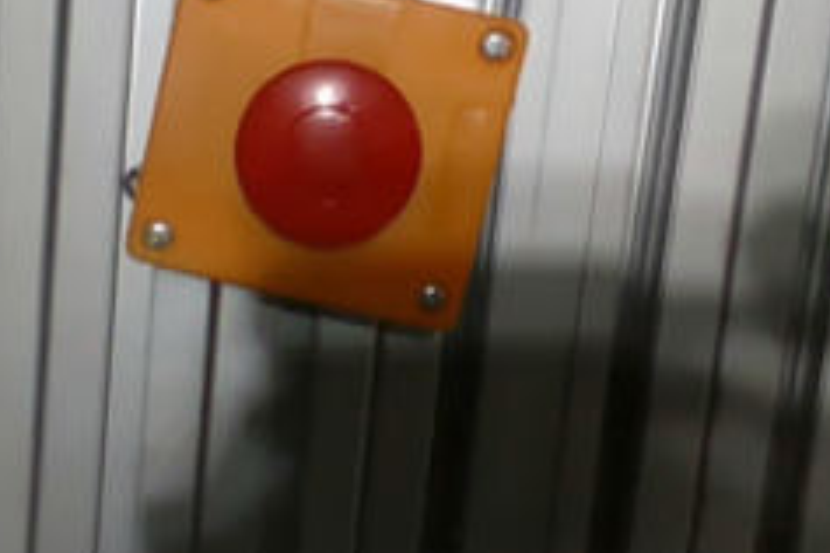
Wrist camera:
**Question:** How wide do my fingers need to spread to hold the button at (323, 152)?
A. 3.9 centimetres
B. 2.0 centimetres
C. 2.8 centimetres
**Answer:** A.

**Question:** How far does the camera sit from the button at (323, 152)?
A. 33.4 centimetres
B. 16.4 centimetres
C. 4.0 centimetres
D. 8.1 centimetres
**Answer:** A.

